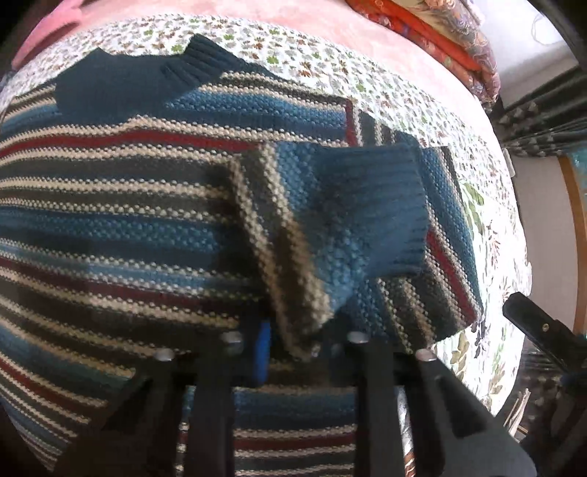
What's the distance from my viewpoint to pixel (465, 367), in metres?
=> Roughly 0.132 m.
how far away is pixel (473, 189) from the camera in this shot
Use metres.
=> Its depth is about 0.184 m.
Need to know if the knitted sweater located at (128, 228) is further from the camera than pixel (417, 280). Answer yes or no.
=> No.
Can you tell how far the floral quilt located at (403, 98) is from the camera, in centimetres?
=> I'd say 18.3 cm.
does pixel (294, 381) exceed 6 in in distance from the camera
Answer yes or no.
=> No.
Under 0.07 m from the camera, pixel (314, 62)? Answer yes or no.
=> No.
